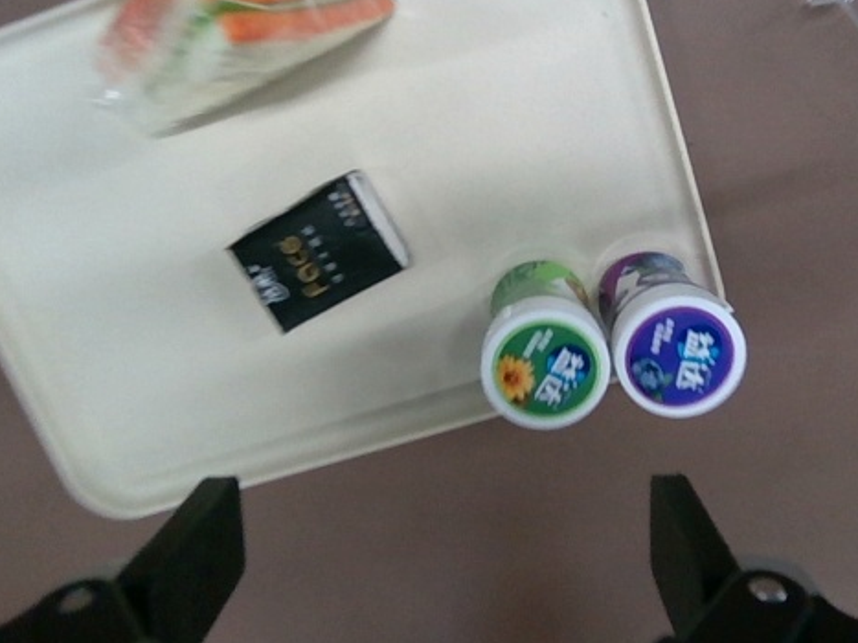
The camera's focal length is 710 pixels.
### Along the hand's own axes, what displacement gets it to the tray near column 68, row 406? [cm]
Move 24.1cm to the left, 7.6cm down and 24.5cm forward.

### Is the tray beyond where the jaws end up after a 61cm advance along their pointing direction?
no

